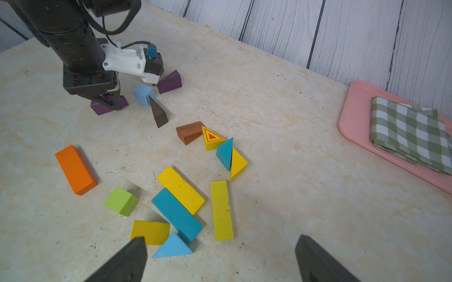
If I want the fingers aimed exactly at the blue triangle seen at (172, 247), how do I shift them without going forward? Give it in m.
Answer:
0.069 m to the left and 0.117 m down.
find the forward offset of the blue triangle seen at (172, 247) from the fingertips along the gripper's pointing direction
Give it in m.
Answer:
Roughly 0.074 m.
